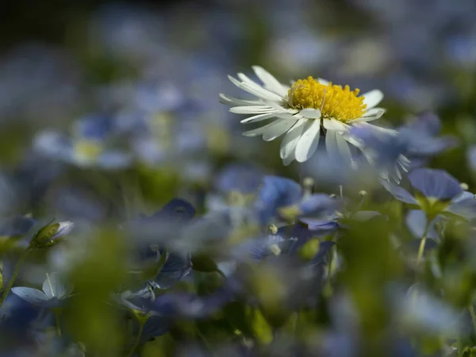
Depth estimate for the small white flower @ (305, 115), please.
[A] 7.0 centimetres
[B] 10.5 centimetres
[B]
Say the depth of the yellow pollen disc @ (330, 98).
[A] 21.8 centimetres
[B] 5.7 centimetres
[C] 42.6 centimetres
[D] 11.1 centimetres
[D]
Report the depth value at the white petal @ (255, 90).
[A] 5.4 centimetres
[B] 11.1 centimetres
[B]
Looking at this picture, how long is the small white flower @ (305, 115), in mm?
19 millimetres
